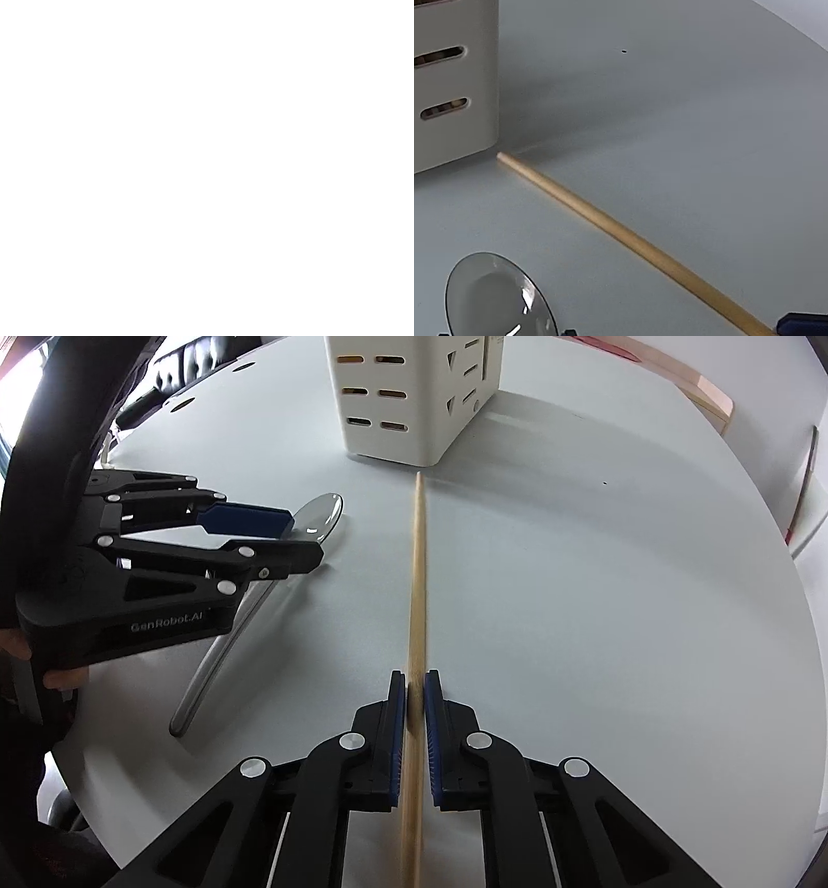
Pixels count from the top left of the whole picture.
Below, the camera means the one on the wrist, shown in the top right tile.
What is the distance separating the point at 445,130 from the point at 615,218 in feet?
0.251

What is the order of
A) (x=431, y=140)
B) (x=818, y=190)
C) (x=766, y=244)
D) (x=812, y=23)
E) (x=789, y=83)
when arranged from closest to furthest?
(x=431, y=140) < (x=766, y=244) < (x=818, y=190) < (x=789, y=83) < (x=812, y=23)

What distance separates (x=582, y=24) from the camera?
288mm

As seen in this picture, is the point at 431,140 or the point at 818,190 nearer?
the point at 431,140

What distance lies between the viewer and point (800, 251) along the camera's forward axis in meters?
0.174

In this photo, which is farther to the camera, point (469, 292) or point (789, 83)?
point (789, 83)

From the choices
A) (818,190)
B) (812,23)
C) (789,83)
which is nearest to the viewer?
(818,190)

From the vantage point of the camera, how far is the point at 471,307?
0.370 feet

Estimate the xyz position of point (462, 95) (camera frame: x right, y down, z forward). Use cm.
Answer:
(-5.8, -3.0, 14.2)

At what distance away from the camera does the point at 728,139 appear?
0.221m

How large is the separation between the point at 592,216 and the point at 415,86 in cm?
8.3

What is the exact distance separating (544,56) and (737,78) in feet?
0.461

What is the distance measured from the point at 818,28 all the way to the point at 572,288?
1.774m

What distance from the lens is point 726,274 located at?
152 millimetres

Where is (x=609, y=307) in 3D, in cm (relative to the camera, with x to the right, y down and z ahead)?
(-0.3, 4.7, 12.8)

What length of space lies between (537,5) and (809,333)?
292 mm

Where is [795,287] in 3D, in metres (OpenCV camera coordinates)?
(0.080, 0.047, 0.158)

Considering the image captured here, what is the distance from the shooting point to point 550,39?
0.259 metres

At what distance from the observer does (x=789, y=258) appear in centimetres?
16.8

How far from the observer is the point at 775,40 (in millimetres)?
389

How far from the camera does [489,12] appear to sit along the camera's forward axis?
129 mm

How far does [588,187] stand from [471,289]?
67 millimetres
